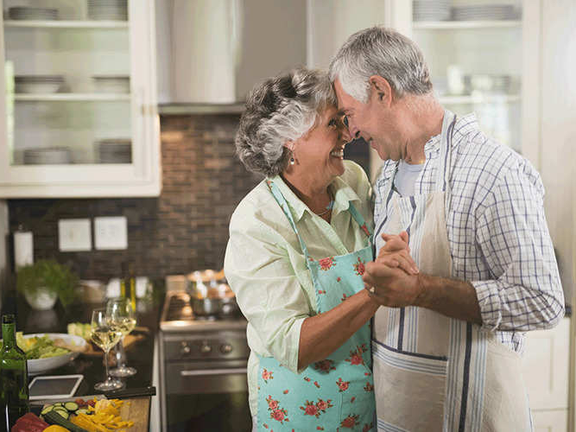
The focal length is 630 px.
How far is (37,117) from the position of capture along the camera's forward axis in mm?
2846

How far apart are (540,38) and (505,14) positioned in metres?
0.19

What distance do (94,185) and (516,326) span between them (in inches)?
82.2

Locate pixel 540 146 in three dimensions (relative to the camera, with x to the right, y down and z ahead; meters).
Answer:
(1.14, -0.31, 2.81)

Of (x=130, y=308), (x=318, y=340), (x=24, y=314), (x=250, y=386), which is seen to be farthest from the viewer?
(x=24, y=314)

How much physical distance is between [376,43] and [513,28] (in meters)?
1.65

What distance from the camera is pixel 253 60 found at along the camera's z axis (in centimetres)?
286

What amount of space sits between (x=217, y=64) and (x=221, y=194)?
726mm

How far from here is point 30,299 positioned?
287cm

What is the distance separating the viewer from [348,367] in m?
1.56

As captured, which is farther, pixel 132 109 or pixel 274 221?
pixel 132 109

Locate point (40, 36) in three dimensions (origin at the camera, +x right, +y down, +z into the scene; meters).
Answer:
(-1.11, -0.80, 2.82)

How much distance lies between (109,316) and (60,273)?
3.88 feet

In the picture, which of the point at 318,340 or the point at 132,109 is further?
the point at 132,109

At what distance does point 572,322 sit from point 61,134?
94.3 inches

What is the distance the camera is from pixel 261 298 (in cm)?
148

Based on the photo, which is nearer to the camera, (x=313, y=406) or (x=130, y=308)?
(x=313, y=406)

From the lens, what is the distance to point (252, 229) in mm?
1517

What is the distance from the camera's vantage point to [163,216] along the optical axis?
129 inches

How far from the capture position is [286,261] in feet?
5.00

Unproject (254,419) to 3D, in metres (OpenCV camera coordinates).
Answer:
(-0.09, 0.54, 1.67)

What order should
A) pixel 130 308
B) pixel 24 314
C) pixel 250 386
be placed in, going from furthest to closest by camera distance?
pixel 24 314 → pixel 130 308 → pixel 250 386

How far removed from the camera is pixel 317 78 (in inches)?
64.1
